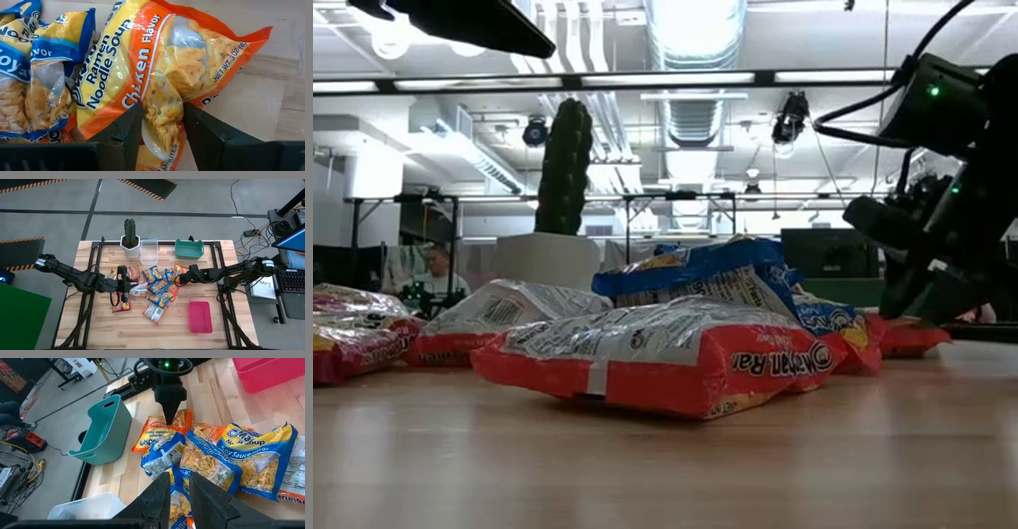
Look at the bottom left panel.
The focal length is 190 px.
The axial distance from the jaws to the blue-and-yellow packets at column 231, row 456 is 17 centimetres.
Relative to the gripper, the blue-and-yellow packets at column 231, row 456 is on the right.
